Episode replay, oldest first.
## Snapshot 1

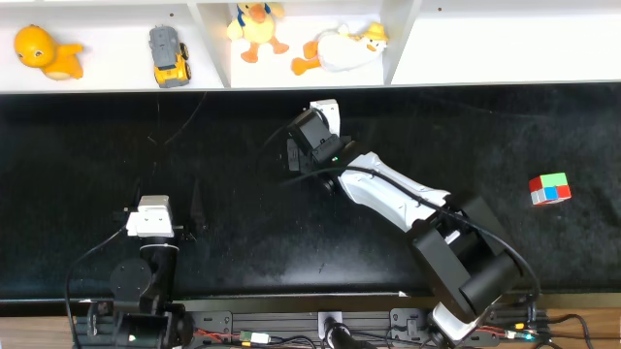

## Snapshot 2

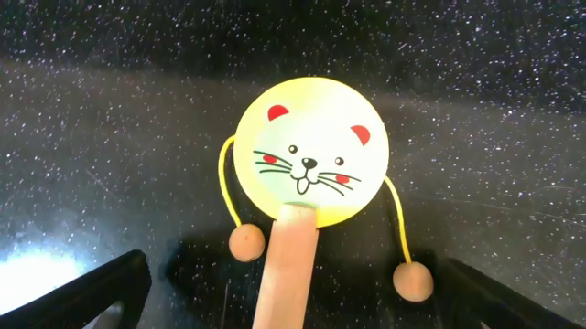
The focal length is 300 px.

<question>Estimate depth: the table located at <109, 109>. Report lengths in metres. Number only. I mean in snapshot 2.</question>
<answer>0.110</answer>
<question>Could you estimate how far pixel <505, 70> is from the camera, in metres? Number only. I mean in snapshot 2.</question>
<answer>0.106</answer>
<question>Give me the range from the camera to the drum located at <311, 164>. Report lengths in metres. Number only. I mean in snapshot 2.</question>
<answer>0.095</answer>
